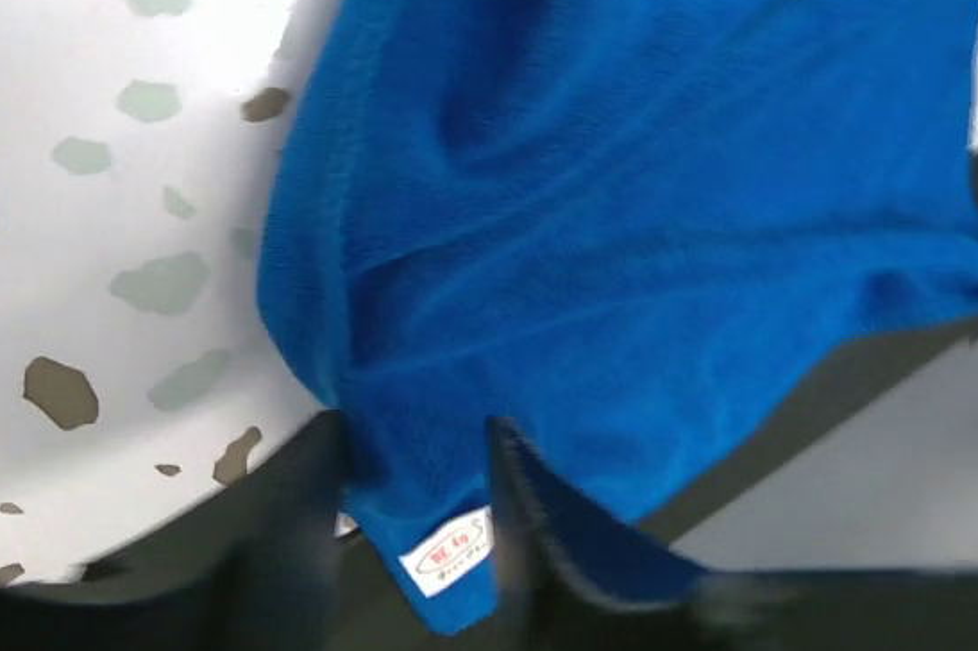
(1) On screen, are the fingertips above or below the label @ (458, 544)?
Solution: Above
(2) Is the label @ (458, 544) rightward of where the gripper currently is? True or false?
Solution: True
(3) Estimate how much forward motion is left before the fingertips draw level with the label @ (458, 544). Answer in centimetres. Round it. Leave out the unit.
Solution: 1
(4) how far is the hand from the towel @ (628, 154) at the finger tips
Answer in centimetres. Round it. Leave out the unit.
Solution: 9
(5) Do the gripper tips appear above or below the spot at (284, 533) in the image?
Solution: Above
